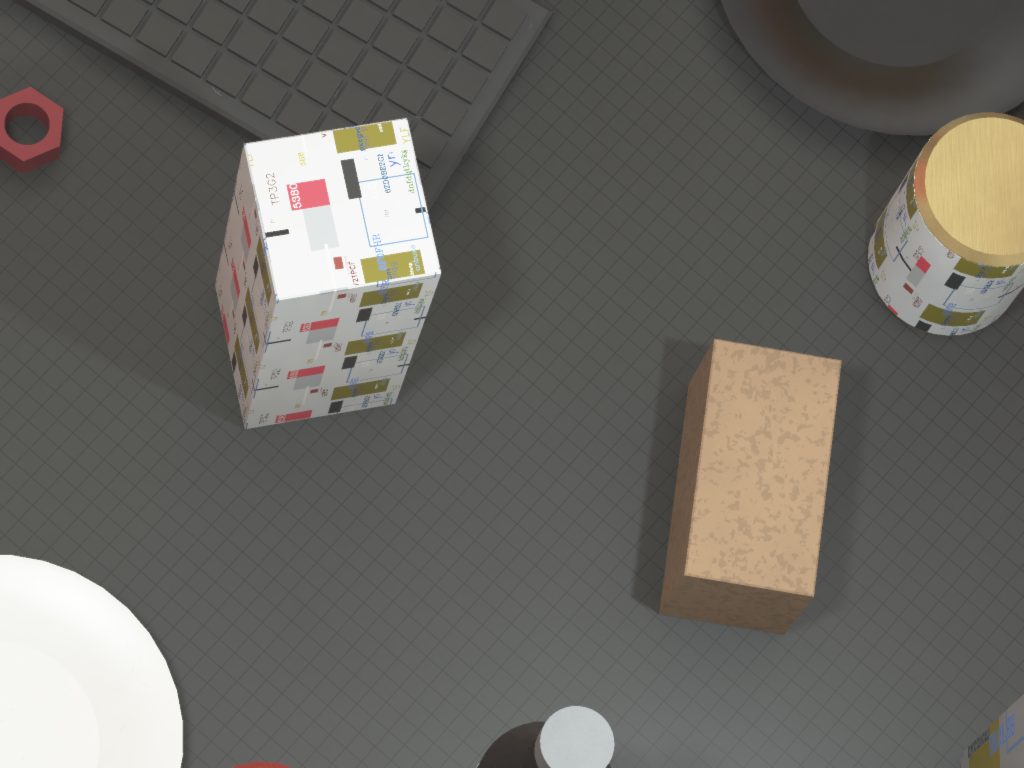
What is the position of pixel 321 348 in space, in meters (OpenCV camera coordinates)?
(-0.083, -0.016, 1.914)

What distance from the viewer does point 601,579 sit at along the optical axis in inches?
79.25

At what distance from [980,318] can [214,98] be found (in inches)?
14.65

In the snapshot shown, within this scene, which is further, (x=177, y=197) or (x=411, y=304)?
(x=177, y=197)

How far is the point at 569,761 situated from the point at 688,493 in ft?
0.849

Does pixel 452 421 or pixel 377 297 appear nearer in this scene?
pixel 377 297

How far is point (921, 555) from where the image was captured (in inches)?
80.18

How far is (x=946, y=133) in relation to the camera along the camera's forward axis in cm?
198.1

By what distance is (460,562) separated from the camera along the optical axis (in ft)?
6.584

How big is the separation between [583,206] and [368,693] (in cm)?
25.8

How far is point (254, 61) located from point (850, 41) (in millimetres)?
289

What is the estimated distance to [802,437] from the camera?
1971 mm

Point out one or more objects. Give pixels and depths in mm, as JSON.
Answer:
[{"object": "can", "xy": [955, 229], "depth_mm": 1968}]

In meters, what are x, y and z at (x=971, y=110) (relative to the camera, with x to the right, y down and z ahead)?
(0.219, -0.130, 2.090)

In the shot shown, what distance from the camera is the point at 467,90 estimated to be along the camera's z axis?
2058mm

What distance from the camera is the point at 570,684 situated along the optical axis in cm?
199.6

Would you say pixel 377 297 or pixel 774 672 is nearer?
pixel 377 297

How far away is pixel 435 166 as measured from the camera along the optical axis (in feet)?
6.718
